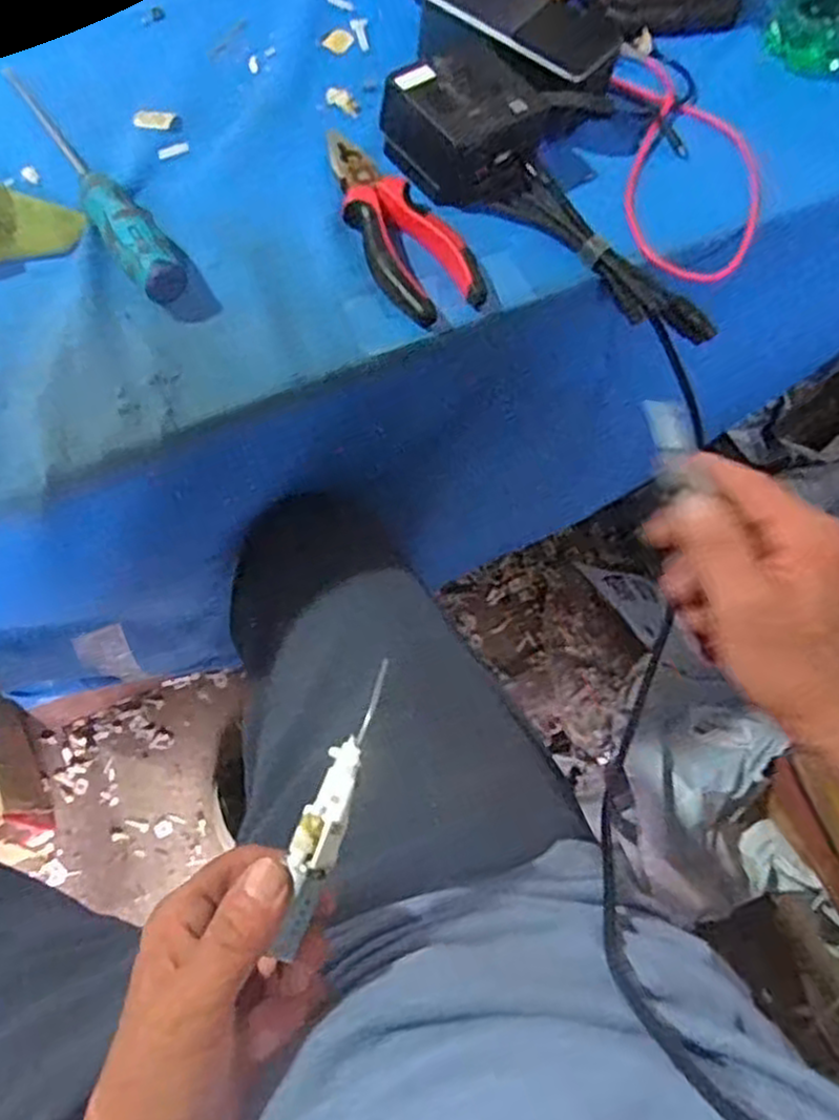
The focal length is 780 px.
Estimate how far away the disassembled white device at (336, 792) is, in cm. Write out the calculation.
Opposite edges: (383, 660), (281, 963)
True span parallel to the image plane ≈ 12.7 cm
Span in the image = √((383 − 281)² + (963 − 660)²) = 320 px
Depth = focal length × true span / span in the image = 780 × 12.7 / 320 = 31.0 cm
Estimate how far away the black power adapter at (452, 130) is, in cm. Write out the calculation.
Opposite edges: (379, 119), (546, 119)
True span parallel to the image plane ≈ 10.6 cm
Span in the image = 546 − 379 = 167 px
Depth = focal length × true span / span in the image = 780 × 10.6 / 167 = 49.5 cm
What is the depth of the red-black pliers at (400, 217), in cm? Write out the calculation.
Opposite edges: (326, 142), (488, 304)
True span parallel to the image plane ≈ 14.0 cm
Span in the image = √((488 − 326)² + (304 − 142)²) = 229 px
Depth = focal length × true span / span in the image = 780 × 14.0 / 229 = 47.7 cm
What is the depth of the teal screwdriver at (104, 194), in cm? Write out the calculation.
Opposite edges: (6, 76), (189, 281)
True span parallel to the image plane ≈ 17.0 cm
Span in the image = √((189 − 6)² + (281 − 76)²) = 275 px
Depth = focal length × true span / span in the image = 780 × 17.0 / 275 = 48.2 cm
